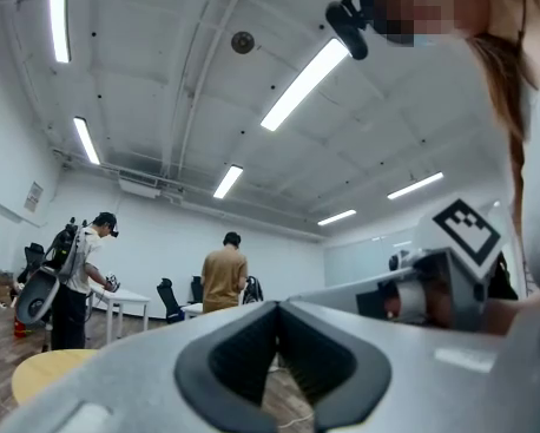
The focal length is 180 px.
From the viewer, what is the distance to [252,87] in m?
2.045

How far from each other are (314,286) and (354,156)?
3.908 metres

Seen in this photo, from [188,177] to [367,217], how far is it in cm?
482.5

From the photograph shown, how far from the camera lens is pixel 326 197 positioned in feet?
15.687

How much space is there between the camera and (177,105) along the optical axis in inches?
77.82

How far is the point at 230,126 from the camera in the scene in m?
2.682

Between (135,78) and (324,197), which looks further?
(324,197)

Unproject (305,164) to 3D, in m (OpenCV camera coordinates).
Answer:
(0.761, -1.096, 3.626)

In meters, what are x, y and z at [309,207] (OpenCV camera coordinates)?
(1.198, -0.286, 5.305)

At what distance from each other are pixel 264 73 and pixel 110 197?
3864 millimetres

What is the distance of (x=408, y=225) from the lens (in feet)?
12.144

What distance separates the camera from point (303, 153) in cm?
333.6

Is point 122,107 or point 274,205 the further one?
point 274,205

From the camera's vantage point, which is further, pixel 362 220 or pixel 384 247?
pixel 362 220

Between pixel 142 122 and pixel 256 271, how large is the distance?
13.106 ft

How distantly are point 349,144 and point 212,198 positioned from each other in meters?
3.140

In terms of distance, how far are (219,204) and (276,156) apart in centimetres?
173.9

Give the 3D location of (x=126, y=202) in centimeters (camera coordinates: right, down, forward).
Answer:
(-313.1, -30.5, 324.8)

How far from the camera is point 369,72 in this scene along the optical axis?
1759mm

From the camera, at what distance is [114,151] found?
2.730m

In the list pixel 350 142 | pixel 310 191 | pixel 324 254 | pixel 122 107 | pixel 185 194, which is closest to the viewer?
pixel 122 107

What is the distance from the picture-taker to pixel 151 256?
3.259m

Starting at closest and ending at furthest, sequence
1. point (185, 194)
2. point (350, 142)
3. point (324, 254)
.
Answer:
point (350, 142)
point (185, 194)
point (324, 254)
